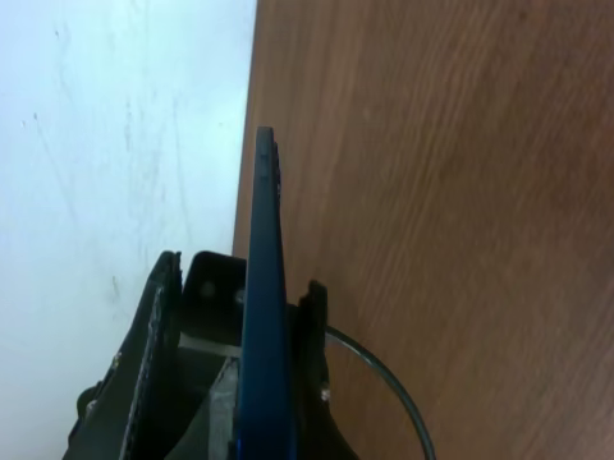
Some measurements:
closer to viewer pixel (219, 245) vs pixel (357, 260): Pixel (357, 260)
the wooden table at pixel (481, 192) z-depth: 0.319 metres
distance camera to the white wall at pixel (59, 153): 0.364 metres
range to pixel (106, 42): 0.351 metres
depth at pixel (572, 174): 0.277 metres
